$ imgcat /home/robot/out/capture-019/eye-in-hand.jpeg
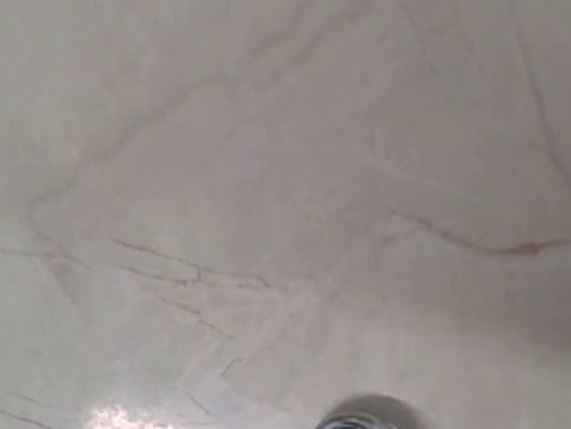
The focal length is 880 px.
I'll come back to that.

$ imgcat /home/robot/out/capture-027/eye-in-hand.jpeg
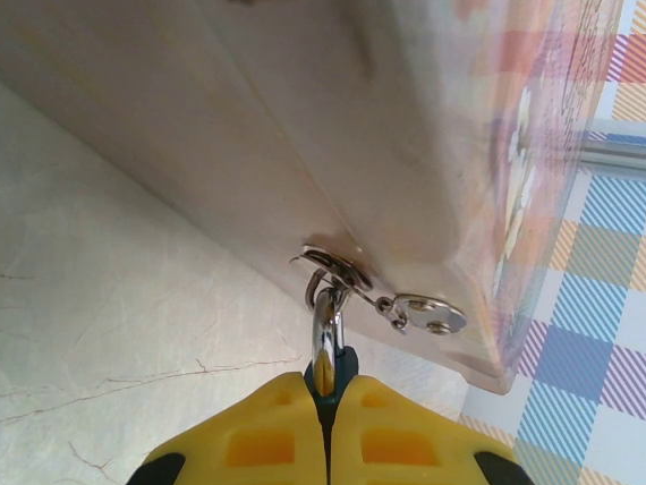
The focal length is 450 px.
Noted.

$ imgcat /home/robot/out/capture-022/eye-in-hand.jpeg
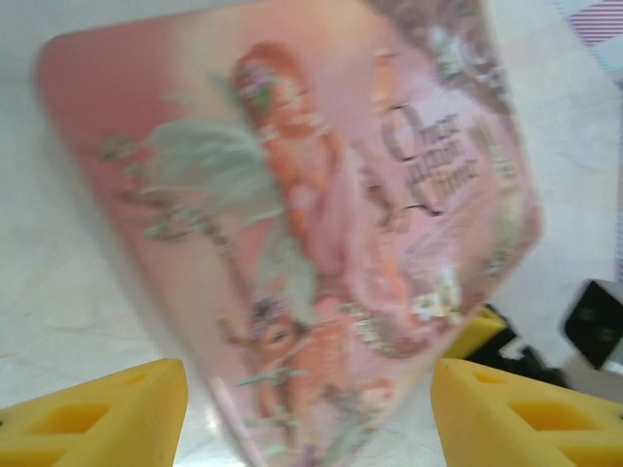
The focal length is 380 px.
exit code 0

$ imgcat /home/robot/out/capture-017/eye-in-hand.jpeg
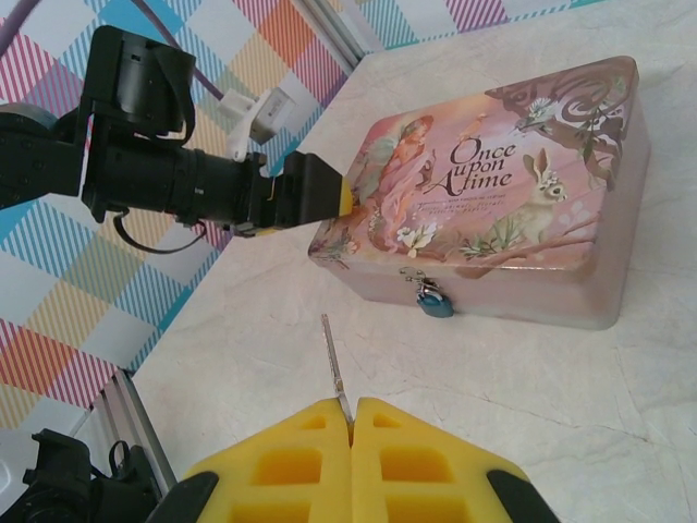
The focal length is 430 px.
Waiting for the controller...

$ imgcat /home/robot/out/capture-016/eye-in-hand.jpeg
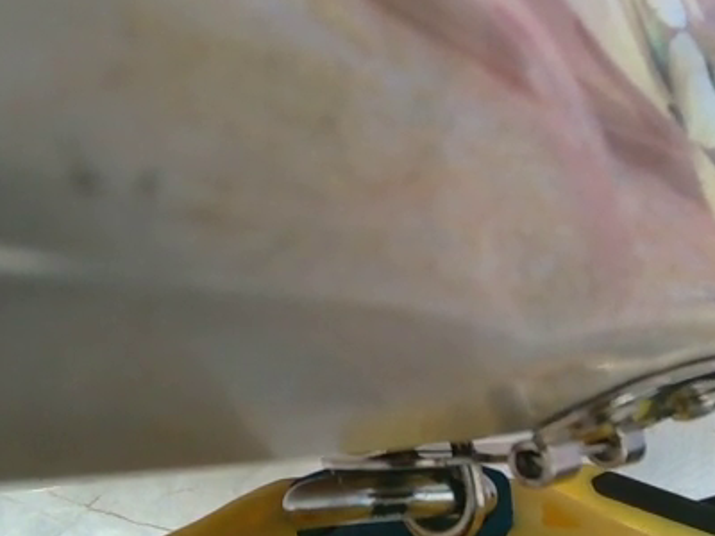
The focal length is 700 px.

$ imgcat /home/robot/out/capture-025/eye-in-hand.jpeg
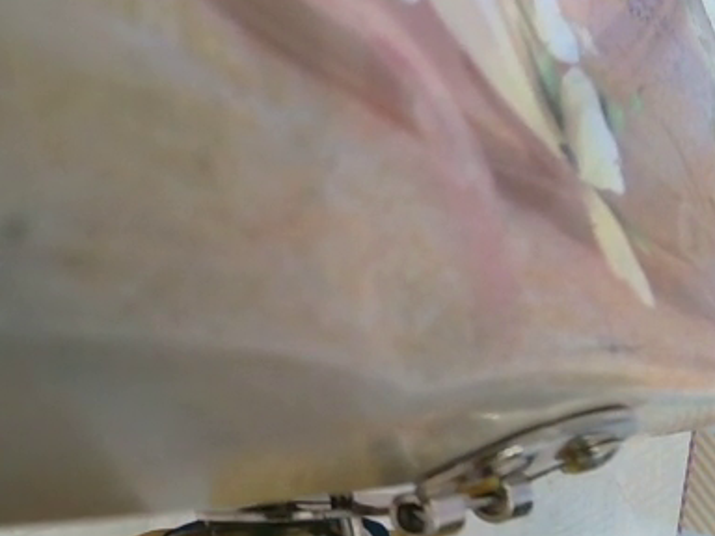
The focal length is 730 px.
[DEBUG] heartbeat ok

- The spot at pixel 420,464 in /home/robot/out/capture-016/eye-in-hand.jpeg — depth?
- 7.3cm
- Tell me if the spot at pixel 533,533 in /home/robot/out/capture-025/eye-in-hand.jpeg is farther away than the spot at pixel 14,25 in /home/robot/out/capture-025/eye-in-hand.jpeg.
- yes
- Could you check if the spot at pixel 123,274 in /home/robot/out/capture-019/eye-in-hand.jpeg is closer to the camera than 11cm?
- no
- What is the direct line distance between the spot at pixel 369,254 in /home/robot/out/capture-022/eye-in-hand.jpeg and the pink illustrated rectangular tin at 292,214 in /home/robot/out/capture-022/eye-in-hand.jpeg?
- 4.3cm
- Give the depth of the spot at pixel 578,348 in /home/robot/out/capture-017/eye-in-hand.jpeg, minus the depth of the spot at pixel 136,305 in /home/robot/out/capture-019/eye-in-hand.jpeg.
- 12.9cm
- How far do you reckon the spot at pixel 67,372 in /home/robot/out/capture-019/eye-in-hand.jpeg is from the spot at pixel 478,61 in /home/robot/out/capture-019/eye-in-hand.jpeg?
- 9.8cm
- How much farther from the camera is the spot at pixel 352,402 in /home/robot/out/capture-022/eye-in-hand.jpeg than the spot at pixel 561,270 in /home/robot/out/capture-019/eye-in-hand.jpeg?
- 2.1cm
